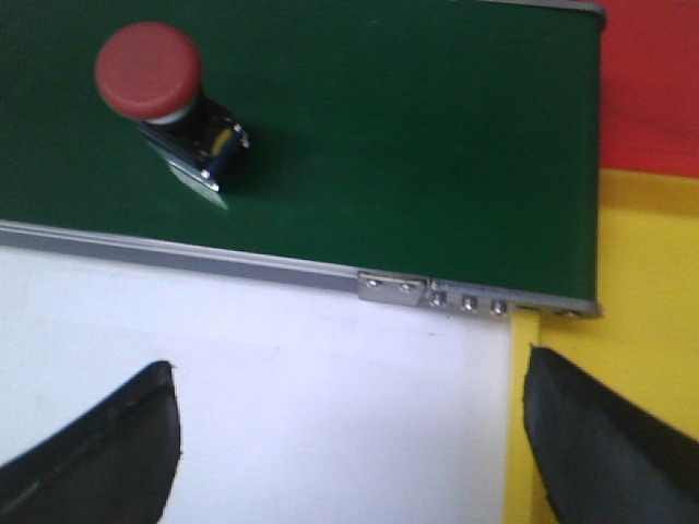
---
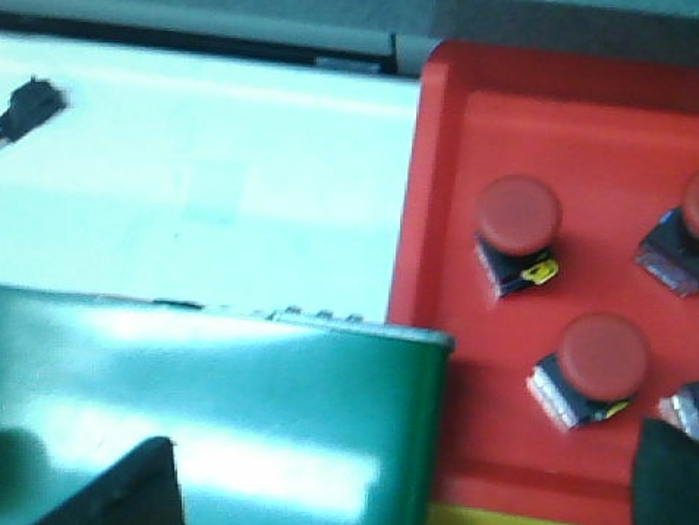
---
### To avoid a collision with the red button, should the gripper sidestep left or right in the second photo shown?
left

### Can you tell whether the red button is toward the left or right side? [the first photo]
left

